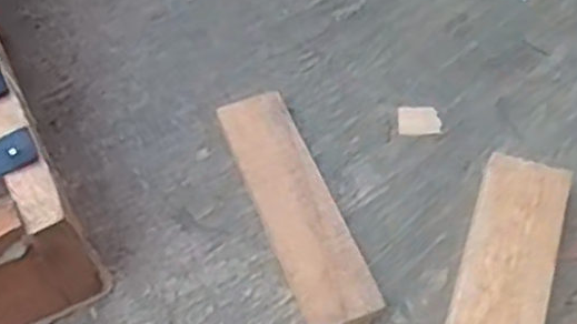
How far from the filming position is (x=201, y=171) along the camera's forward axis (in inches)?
25.20

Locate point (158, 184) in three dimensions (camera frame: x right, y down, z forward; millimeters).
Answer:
(-104, 18, 633)

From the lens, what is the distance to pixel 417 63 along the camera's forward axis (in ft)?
2.245

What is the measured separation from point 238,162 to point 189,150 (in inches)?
1.75

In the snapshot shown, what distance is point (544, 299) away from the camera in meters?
0.551

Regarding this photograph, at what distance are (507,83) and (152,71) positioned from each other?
30.4 cm

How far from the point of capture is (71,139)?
65.1 cm

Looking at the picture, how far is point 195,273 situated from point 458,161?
0.746ft

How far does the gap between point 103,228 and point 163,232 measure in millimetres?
47

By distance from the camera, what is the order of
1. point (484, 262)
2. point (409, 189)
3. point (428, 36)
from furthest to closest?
point (428, 36) > point (409, 189) > point (484, 262)

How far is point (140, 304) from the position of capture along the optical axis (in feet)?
1.922

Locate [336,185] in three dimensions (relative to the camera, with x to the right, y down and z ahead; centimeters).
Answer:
(3.8, 1.9, 63.0)

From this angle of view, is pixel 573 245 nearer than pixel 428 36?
Yes

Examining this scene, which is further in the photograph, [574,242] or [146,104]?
[146,104]

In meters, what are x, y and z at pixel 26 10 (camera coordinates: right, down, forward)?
(-0.239, -0.139, 0.724)

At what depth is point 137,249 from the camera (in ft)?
1.991

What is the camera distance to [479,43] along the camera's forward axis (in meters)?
0.687

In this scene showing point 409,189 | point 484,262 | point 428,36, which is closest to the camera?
point 484,262

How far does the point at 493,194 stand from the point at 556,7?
215mm

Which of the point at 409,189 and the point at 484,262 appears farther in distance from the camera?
the point at 409,189

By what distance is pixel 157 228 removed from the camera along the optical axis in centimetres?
61.4

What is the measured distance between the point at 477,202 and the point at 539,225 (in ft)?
0.164

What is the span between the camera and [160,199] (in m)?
0.627
